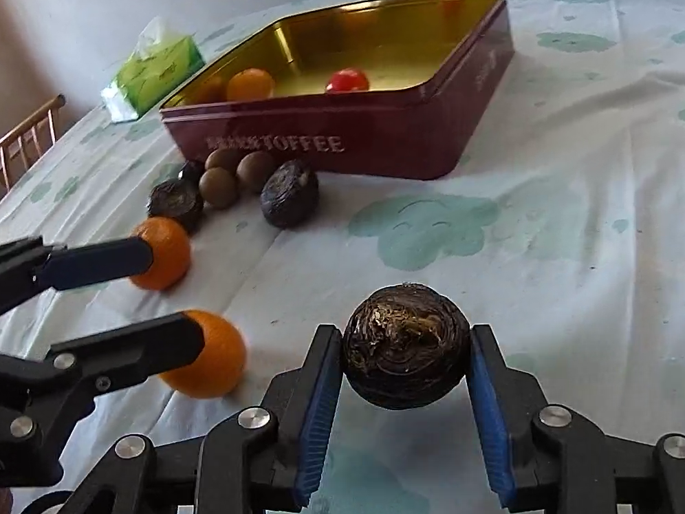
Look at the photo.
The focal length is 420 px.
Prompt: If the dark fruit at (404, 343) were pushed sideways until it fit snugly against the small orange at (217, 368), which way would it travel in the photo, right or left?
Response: Left.

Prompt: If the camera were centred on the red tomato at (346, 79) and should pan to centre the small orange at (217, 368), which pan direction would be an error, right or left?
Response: Right.

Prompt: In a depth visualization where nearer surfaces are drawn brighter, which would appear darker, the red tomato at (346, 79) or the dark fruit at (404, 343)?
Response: The red tomato.

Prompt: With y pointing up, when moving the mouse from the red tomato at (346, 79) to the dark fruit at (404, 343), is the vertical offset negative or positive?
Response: Negative.

